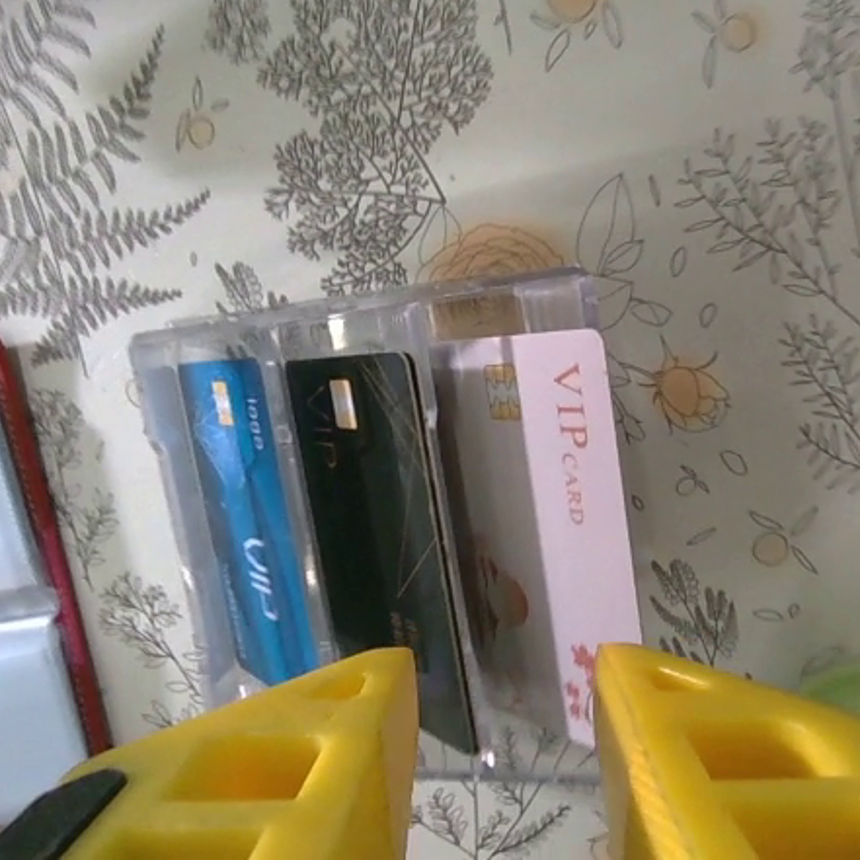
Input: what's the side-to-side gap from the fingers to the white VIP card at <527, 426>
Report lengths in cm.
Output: Looks like 0.5 cm right.
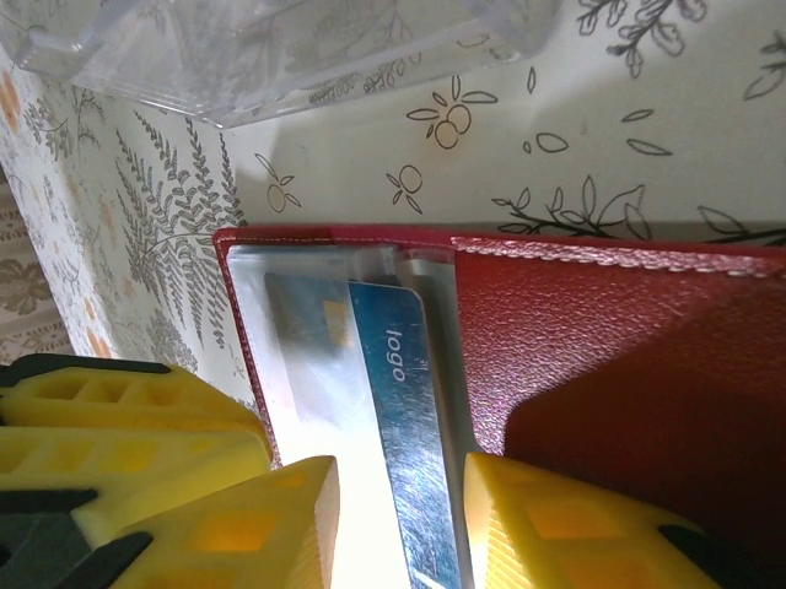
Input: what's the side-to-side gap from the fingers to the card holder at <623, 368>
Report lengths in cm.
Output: Looks like 3.3 cm right.
